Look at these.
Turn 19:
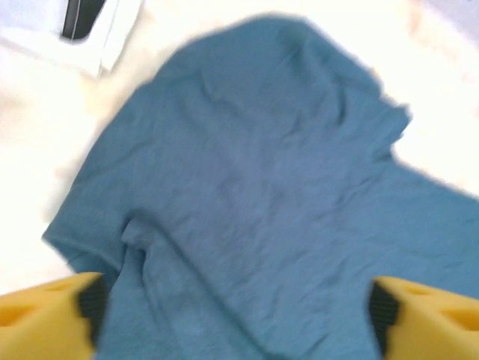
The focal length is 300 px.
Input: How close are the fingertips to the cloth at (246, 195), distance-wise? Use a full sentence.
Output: The cloth at (246, 195) is located 14.0 centimetres from the end effector's fingertips.
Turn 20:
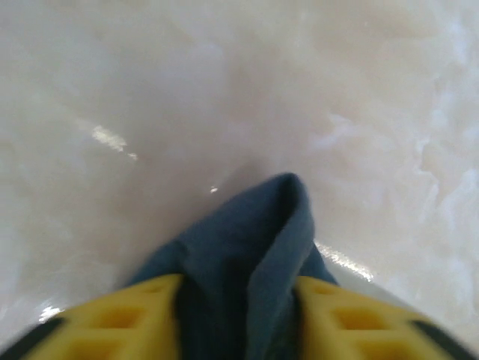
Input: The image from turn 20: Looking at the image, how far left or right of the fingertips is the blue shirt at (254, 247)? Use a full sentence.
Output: The sideways correction needed to align the end effector with the blue shirt at (254, 247) is 0.5 centimetres to the right.
